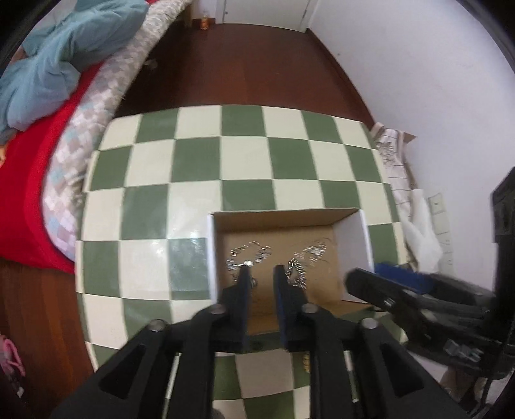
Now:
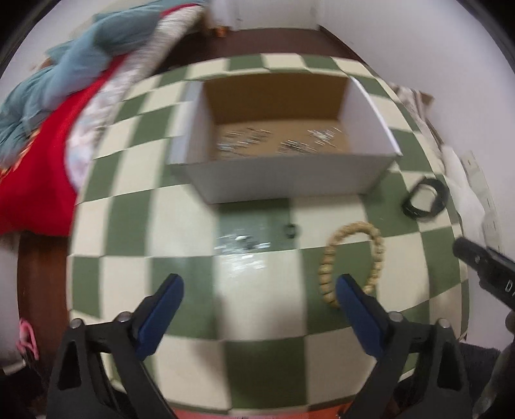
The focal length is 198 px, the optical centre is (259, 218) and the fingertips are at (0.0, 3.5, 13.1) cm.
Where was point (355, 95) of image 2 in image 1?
[354, 220]
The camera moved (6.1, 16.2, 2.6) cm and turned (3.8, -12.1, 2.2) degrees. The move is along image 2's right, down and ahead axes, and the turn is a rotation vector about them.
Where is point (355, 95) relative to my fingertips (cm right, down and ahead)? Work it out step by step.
In image 1: (354, 220)
Lens distortion: too large to triangulate
Estimated depth ≈ 17.4 cm
Right of the camera ≈ 11.1 cm
Down from the camera ≈ -14.1 cm
Offset = (right, down, depth) − fingertips = (11.1, -14.1, 17.4) − (0.0, 3.5, 13.1) = (11.1, -17.6, 4.3) cm
Is that point where the fingertips would close? no
